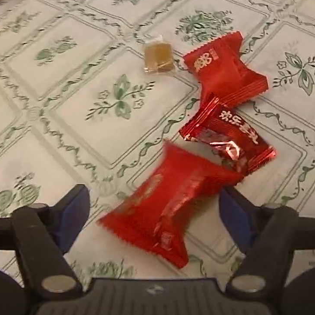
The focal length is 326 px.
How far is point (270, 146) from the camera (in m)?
0.188
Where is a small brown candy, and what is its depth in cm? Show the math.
Location: (158, 56)
Opposite edges: (143, 56), (173, 52)
Span in the image = √((173 - 143)² + (56 - 52)²) = 30 px
True span ≈ 2.2 cm
Depth = focal length · true span / span in the image = 326 · 2.2 / 30 = 23.9 cm
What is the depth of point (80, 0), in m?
0.324
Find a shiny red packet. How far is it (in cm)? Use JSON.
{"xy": [227, 137], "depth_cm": 17.9}
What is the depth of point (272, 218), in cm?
9.0
